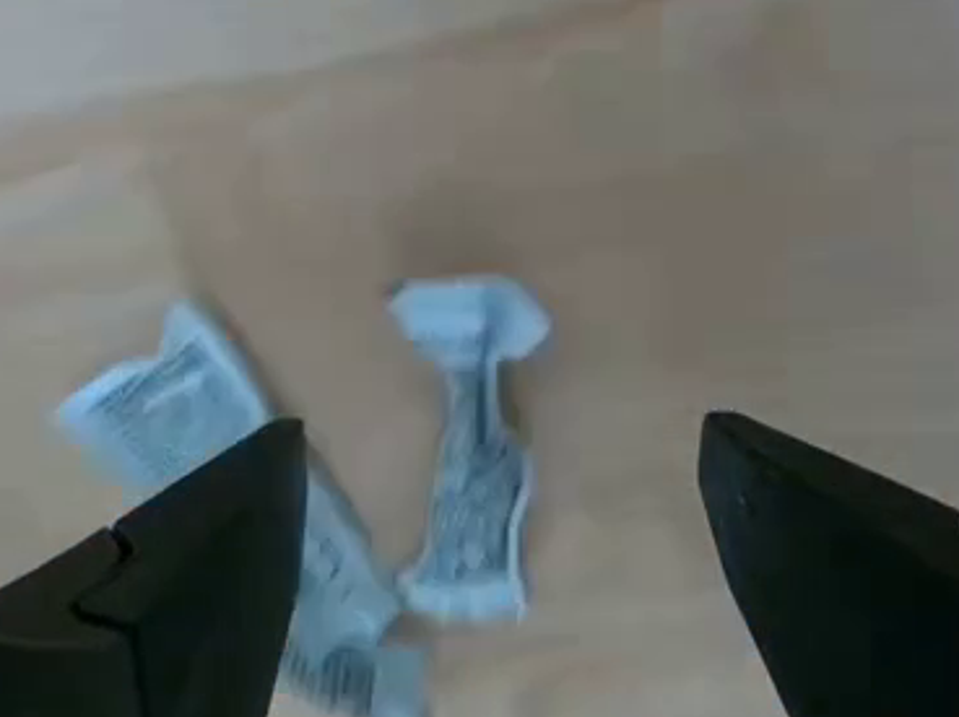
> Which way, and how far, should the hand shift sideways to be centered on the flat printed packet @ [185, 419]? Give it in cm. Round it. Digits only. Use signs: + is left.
5
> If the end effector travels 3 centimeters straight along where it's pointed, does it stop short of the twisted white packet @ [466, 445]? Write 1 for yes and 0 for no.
0
